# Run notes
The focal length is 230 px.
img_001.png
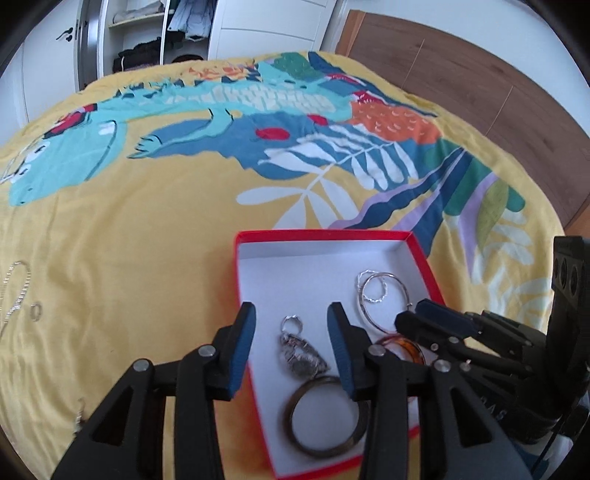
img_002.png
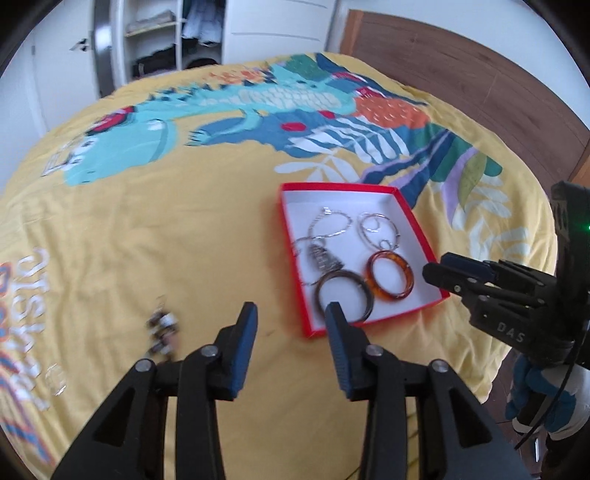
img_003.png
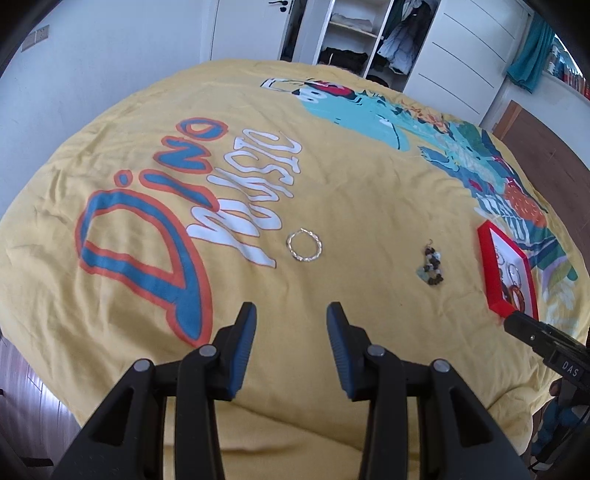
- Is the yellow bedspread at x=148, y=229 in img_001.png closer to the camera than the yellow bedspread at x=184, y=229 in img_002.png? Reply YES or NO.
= YES
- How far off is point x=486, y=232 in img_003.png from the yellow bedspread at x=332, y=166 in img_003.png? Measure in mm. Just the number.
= 361
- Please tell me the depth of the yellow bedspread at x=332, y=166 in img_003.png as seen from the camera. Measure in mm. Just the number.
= 373
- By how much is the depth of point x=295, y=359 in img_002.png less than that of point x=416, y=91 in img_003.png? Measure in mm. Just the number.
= 923
